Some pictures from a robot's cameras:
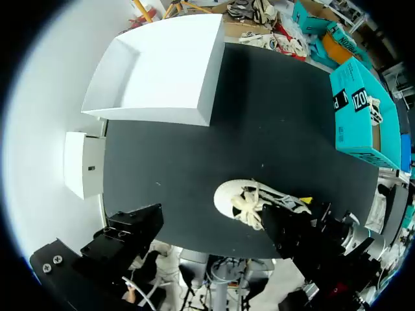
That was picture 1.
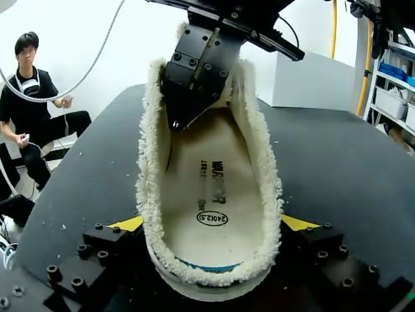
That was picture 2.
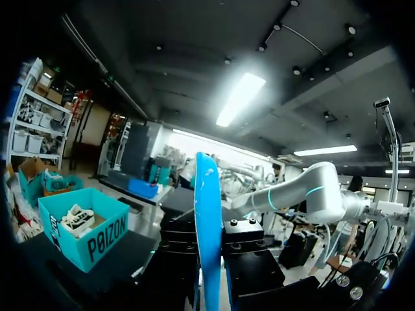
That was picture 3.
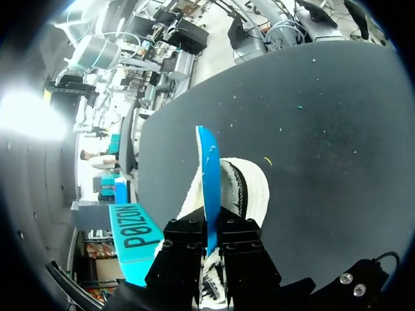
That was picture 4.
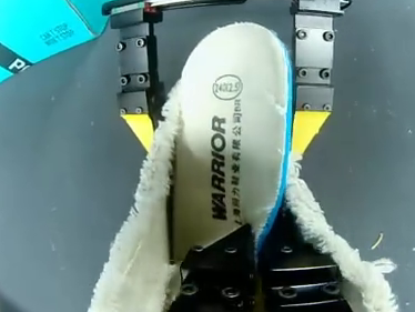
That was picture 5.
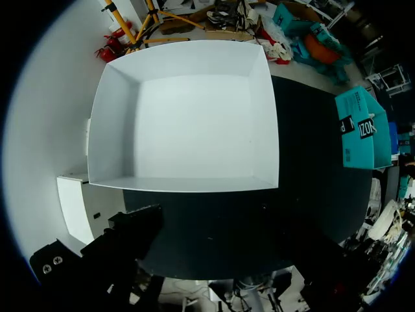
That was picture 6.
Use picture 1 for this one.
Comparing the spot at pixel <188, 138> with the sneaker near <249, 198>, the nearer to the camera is the sneaker near <249, 198>.
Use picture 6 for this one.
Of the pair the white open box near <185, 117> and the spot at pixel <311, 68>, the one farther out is the spot at pixel <311, 68>.
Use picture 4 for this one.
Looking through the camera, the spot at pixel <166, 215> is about three hundred thirty-one millimetres away.
